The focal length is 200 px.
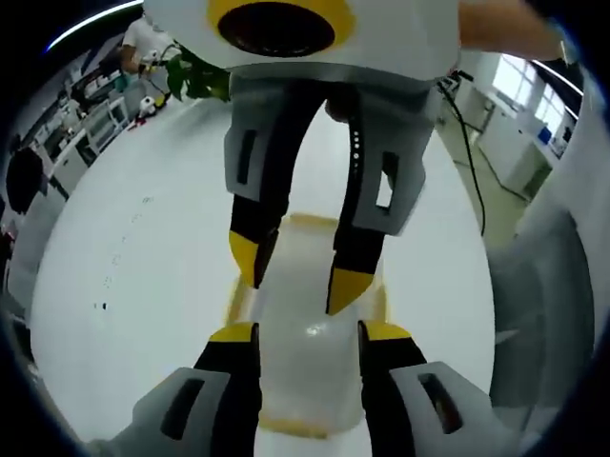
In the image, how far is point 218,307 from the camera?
0.198m

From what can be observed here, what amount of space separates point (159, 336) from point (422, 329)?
0.313 m

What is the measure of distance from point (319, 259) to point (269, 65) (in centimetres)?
20.6

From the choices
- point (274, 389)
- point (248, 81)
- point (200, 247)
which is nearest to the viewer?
point (248, 81)

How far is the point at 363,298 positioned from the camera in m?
0.209

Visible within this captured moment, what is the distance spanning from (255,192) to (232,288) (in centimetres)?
15.4

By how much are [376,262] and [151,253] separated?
0.297m

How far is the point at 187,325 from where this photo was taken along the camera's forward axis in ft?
0.598

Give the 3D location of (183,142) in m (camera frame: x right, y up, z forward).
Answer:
(-0.298, 0.205, 0.378)

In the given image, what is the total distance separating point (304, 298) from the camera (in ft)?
0.685

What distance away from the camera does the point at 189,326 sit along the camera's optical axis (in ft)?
0.597

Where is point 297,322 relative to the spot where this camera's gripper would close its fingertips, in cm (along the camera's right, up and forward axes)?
(-1.0, -4.6, 7.0)

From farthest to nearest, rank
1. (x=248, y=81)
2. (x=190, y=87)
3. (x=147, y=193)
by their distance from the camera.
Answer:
(x=190, y=87), (x=147, y=193), (x=248, y=81)

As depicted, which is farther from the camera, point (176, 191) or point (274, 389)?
point (176, 191)

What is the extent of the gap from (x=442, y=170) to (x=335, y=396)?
0.424 metres

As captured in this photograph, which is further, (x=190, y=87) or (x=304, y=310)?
(x=190, y=87)

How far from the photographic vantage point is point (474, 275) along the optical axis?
21.9 cm

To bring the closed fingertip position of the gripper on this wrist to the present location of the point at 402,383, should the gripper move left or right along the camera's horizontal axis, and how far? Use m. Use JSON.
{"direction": "right", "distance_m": 0.032}

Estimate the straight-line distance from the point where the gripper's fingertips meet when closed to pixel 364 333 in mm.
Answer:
47

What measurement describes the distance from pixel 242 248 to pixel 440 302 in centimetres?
23.6

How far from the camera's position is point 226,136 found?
0.288ft

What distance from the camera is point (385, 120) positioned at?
0.201 feet

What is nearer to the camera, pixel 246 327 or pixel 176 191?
pixel 246 327

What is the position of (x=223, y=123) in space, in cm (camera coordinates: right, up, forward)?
(-21.0, 25.8, 41.2)

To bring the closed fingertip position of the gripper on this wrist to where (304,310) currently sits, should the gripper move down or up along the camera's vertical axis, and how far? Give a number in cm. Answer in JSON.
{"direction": "down", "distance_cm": 3.6}

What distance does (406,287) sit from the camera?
215 millimetres

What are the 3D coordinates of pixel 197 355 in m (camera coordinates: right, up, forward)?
(-0.123, -0.139, 0.165)
